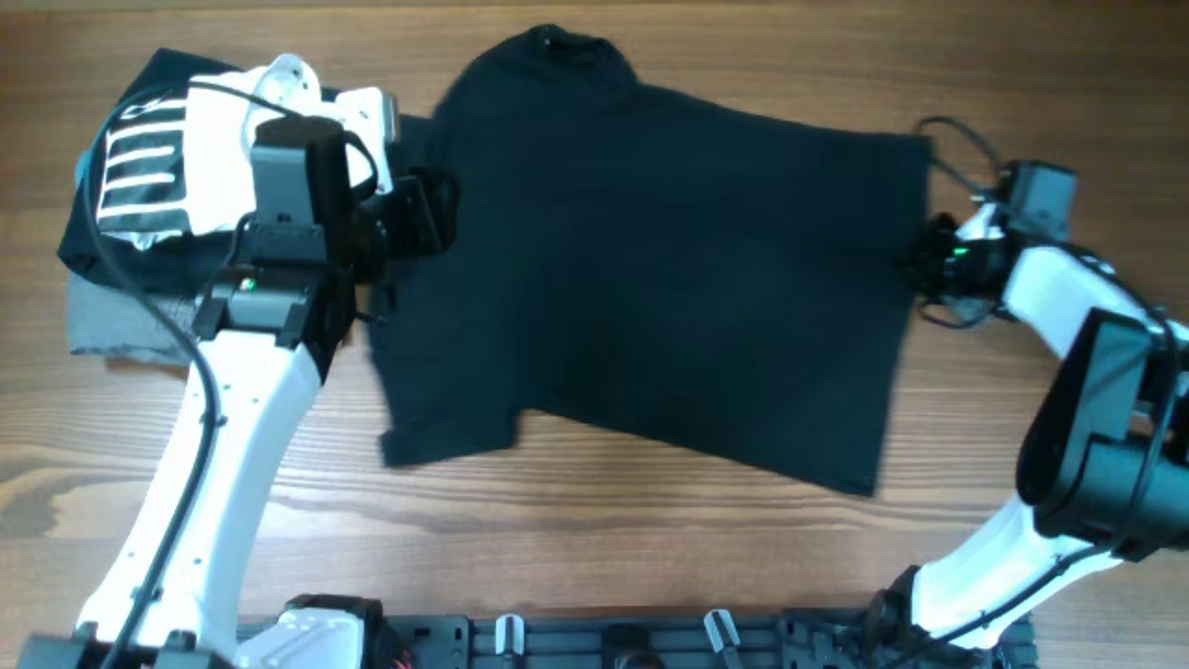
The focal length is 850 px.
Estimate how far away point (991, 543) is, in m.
0.59
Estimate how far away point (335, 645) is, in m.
0.64
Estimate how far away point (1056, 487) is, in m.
0.49
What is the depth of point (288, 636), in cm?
59.3
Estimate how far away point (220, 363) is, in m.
0.49
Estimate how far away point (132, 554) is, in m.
0.42
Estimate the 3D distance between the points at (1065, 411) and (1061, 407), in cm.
0.6
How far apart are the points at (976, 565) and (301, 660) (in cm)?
47.4
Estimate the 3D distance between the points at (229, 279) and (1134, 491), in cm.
54.6
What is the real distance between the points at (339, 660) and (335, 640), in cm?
1.9
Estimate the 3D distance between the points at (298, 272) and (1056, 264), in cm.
54.1
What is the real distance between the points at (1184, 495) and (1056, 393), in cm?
8.5
